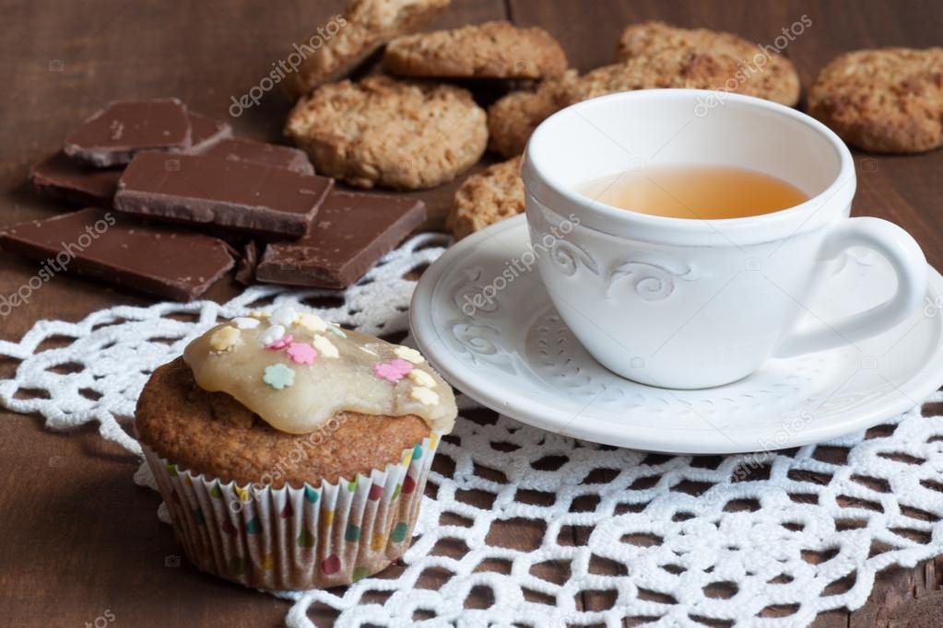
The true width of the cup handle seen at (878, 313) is 2.7 cm.
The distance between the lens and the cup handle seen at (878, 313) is 46.3 cm.
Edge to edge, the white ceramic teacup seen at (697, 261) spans 10.4 cm.
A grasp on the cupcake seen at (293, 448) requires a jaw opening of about 6.8 cm.
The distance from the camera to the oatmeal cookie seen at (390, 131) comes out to 61.5 cm.
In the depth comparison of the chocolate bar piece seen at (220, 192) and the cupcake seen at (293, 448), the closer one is the cupcake.
